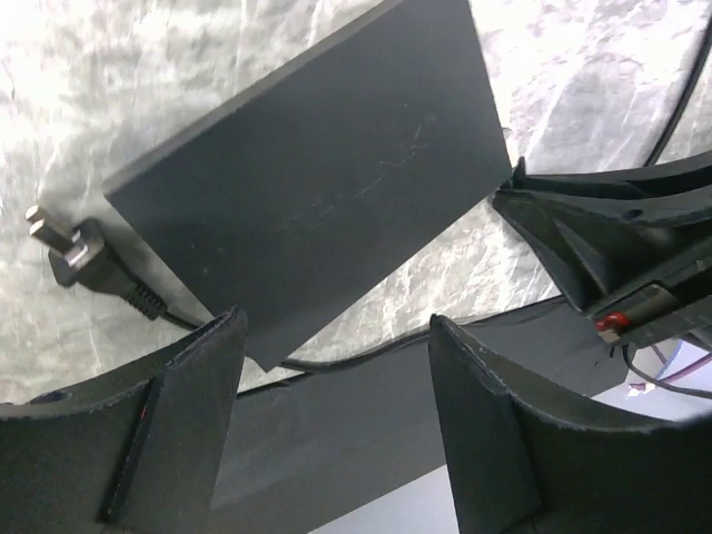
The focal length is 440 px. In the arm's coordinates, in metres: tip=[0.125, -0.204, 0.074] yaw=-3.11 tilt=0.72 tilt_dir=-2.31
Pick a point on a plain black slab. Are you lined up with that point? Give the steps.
Plain black slab: pixel (295, 195)
Where the gripper would land if lowered straight down: (286, 277)
Gap right in the image ≈ 0.005 m
Gap up in the image ≈ 0.034 m
Image right, in the arm's axes = (cos(yaw), sin(yaw)) = (cos(-3.11), sin(-3.11)) = (-1.000, -0.032)
Image up, in the arm's axes = (-sin(yaw), cos(yaw)) = (0.032, -1.000)
Move = gap right × image right + gap up × image up = 0.005 × (-1.000, -0.032) + 0.034 × (0.032, -1.000) = (-0.004, -0.034) m
Target = tip + move = (0.125, -0.204) + (-0.004, -0.034) = (0.121, -0.238) m
Length of the move = √((-0.004)² + (-0.034)²) = 0.034 m
Lined up (within 0.02 m)? 0.034 ≥ 0.02, so no
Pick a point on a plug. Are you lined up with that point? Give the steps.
Plug: pixel (82, 258)
Where the gripper would land if lowered straight down: (286, 277)
Gap right in the image ≈ -0.071 m
Gap up in the image ≈ 0.020 m
Image right, in the arm's axes = (cos(yaw), sin(yaw)) = (cos(-3.11), sin(-3.11)) = (-1.000, -0.032)
Image up, in the arm's axes = (-sin(yaw), cos(yaw)) = (0.032, -1.000)
Move = gap right × image right + gap up × image up = -0.071 × (-1.000, -0.032) + 0.020 × (0.032, -1.000) = (0.072, -0.018) m
Target = tip + move = (0.125, -0.204) + (0.072, -0.018) = (0.197, -0.222) m
Length of the move = √(0.072² + (-0.018)²) = 0.074 m
Lined up (within 0.02 m)? 0.074 ≥ 0.02, so no
